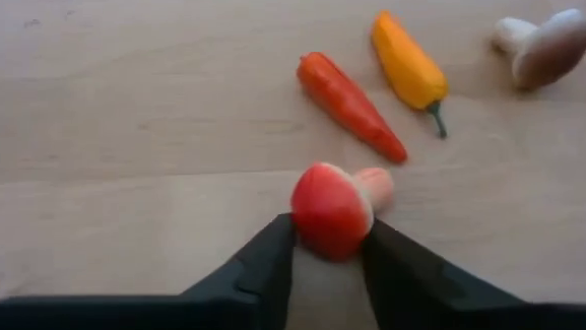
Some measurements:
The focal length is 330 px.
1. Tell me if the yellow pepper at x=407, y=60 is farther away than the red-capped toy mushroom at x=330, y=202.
yes
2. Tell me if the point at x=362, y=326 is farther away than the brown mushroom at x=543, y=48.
no
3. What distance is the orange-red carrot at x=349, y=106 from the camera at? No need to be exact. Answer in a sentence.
From the lens, the orange-red carrot at x=349, y=106 is about 12 centimetres away.
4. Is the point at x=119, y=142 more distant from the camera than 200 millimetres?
no
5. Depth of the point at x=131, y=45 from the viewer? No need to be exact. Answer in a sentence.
The camera is separated from the point at x=131, y=45 by 15 centimetres.
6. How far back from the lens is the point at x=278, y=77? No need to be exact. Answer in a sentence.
The point at x=278, y=77 appears at a camera distance of 14 centimetres.
